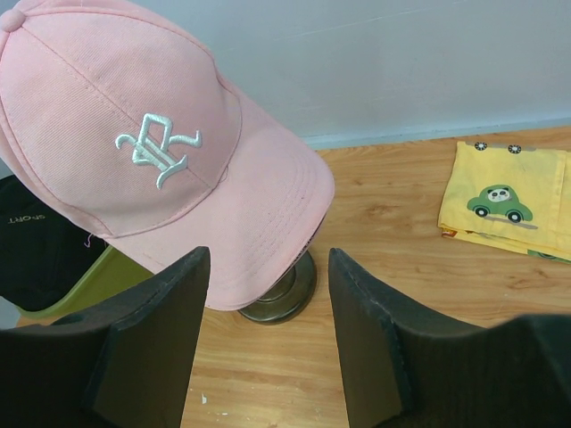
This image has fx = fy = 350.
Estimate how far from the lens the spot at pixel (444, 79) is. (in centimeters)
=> roughly 57.5 cm
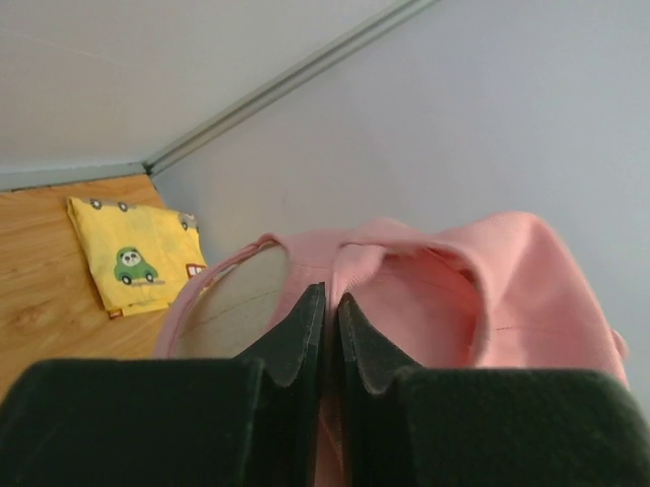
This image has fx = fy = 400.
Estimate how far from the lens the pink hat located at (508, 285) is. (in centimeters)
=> roughly 18.0 cm
